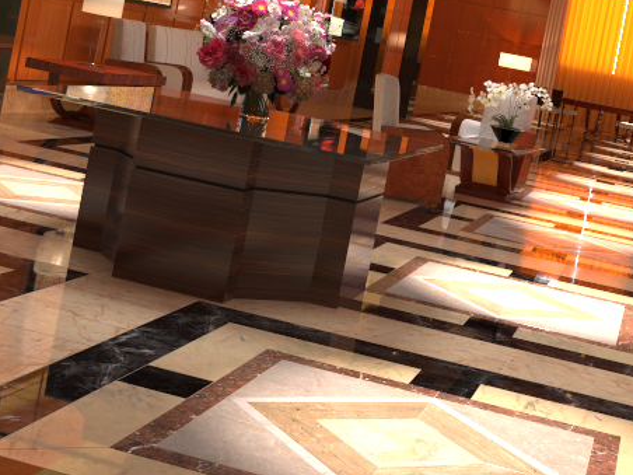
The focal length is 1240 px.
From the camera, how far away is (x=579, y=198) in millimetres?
12839

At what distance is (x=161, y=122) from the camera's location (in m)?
5.41

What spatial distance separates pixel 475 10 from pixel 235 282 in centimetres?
2792

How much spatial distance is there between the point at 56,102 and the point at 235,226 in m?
5.75

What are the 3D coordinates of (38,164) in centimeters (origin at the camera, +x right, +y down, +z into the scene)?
(-182, -49, 836)

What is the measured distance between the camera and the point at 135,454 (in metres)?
3.53

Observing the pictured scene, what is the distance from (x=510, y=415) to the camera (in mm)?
4512

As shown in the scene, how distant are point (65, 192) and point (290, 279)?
7.56 feet

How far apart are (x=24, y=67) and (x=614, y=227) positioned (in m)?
5.38

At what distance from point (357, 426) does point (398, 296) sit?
2.17 metres

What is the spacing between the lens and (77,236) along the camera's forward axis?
602 cm

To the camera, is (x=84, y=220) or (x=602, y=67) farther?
(x=602, y=67)

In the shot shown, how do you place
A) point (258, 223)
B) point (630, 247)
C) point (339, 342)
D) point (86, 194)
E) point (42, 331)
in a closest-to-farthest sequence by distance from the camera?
point (42, 331) < point (339, 342) < point (258, 223) < point (86, 194) < point (630, 247)

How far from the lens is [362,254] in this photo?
5.95 meters

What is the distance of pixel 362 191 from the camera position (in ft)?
18.6

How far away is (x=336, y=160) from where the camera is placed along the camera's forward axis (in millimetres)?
5626

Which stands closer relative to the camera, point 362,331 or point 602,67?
point 362,331

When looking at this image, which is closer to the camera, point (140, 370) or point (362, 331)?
point (140, 370)

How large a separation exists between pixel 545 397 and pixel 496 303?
1677 mm

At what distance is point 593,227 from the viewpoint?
10520mm

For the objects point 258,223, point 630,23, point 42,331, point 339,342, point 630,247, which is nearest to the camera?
point 42,331

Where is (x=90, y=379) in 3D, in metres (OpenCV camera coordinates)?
(-0.71, 0.44, 4.10)

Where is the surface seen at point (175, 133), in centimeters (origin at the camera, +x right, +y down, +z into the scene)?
(-60, -45, 540)
